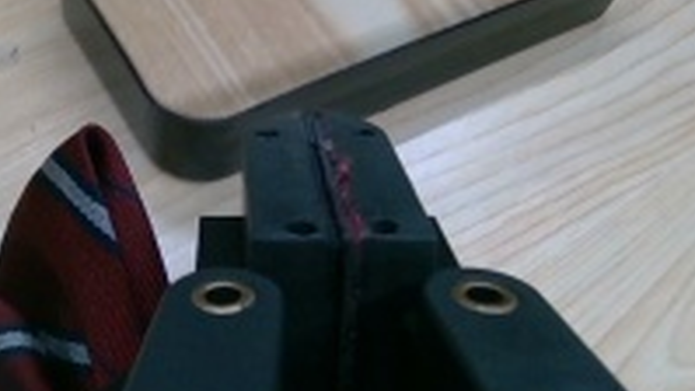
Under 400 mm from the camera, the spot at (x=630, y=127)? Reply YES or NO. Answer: YES
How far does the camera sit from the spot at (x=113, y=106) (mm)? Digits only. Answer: 230
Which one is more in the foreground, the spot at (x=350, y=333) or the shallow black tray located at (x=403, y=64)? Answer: spot at (x=350, y=333)
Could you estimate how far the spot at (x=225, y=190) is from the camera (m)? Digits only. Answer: 0.222
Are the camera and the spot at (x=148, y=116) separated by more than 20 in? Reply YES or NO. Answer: NO
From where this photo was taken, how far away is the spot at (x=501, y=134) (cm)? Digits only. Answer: 25.8
